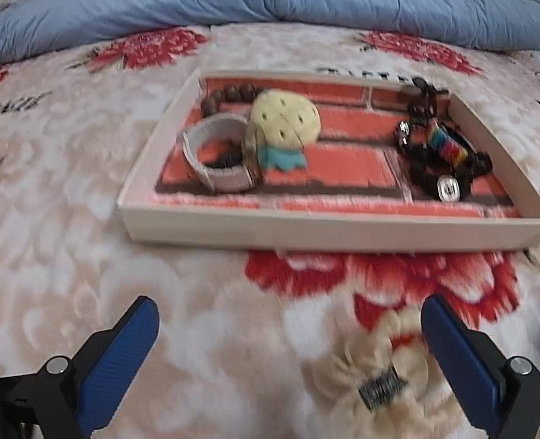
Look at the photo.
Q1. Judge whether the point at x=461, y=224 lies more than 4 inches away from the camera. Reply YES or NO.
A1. YES

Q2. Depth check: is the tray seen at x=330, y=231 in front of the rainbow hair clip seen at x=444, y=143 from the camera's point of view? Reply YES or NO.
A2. YES

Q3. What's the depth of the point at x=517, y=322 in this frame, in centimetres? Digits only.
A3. 16.5

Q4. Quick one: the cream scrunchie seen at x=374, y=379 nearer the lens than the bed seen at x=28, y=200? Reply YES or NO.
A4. YES

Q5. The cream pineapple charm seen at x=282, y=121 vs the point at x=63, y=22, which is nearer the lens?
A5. cream pineapple charm seen at x=282, y=121

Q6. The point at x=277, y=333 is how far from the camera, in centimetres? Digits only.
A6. 17.1

